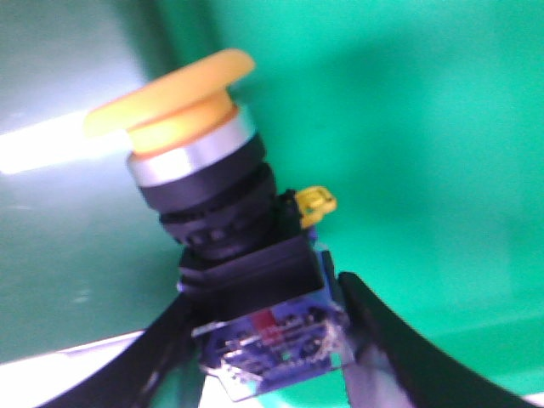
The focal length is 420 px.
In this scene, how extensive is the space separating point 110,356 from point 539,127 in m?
0.20

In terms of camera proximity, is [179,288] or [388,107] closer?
[179,288]

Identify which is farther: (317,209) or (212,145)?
(317,209)

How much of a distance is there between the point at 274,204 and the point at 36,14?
0.09m

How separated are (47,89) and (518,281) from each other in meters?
0.22

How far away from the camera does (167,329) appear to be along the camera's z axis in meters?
0.08

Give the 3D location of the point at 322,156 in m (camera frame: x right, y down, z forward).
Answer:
(0.025, -0.017, 0.193)

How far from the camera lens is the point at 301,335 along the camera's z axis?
91 millimetres

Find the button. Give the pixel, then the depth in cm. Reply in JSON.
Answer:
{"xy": [230, 246], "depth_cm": 8.8}

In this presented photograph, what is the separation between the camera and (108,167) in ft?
0.45

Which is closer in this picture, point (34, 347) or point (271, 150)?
point (34, 347)

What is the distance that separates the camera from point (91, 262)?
14.7 cm

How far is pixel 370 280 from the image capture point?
0.21m

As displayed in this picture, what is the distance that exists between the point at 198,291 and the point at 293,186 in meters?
0.11

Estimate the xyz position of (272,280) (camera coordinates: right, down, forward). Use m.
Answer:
(0.001, 0.018, 0.090)

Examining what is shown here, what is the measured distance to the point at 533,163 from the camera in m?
0.19

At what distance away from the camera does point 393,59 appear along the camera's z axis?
0.585 feet

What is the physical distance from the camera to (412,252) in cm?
20.8

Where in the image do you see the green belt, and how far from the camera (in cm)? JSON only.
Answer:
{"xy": [408, 127], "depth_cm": 18.8}
